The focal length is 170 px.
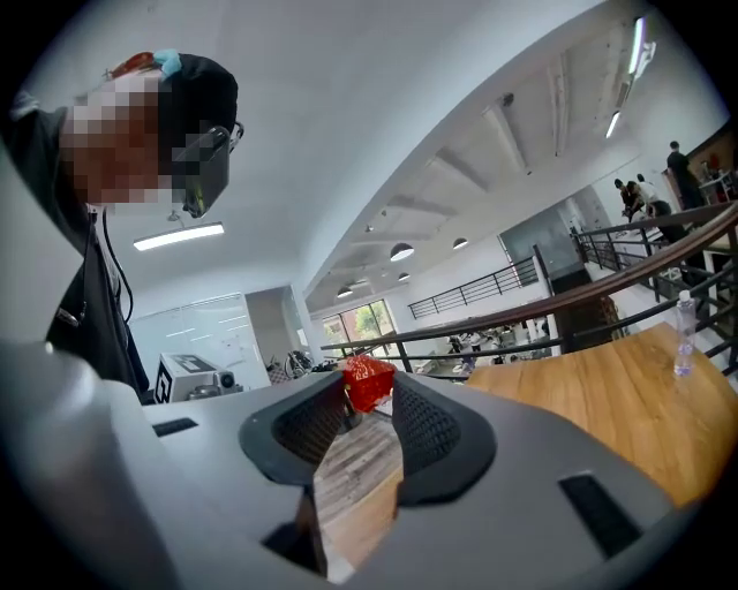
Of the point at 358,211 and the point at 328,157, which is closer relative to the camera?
the point at 358,211

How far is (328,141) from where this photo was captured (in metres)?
1.741

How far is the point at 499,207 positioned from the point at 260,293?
6.856 metres

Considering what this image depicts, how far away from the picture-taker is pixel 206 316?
2276mm

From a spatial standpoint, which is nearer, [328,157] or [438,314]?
[328,157]

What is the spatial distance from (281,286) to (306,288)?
46.8 cm

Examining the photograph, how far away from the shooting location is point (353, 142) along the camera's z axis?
1.394 metres

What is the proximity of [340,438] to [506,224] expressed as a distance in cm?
663.5

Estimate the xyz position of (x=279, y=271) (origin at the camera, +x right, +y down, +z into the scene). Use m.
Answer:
(-1.710, -0.423, 3.118)

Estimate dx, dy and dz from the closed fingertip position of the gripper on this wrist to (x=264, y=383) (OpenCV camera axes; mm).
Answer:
(-1702, 1422, 2325)

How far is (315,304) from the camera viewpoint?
6193 mm

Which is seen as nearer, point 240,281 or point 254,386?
point 254,386

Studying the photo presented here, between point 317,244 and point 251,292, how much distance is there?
1.549 m

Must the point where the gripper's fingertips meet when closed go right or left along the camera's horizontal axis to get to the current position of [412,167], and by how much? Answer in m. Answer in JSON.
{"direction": "right", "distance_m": 0.322}

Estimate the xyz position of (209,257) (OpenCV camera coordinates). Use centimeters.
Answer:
(-291.9, -65.8, 250.3)

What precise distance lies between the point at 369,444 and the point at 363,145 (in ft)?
9.334

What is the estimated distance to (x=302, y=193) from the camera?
2.550 metres

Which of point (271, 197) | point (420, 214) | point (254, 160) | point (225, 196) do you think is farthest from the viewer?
point (420, 214)

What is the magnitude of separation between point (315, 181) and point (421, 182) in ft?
8.469

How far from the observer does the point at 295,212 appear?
291.3 cm

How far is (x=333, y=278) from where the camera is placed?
647.4 cm

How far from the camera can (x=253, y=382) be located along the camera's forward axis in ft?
7.684

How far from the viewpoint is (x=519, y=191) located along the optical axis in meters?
3.797

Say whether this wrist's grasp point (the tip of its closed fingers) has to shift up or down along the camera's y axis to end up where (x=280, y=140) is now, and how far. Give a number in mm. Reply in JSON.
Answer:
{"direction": "up", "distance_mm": 2008}

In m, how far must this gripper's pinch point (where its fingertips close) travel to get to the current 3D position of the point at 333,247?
2.013

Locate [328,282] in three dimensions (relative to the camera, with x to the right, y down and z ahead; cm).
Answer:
(-153.0, -39.5, 642.7)

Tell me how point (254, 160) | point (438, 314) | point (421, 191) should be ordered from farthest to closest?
point (438, 314) → point (421, 191) → point (254, 160)
